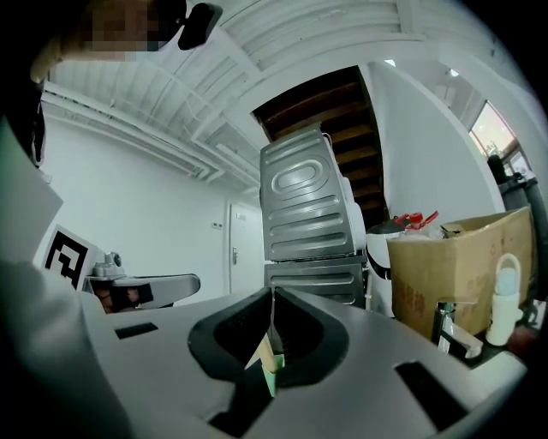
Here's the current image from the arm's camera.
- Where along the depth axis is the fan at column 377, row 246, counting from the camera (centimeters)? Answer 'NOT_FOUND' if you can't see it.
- NOT_FOUND
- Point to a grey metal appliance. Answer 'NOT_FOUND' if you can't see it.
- column 308, row 206
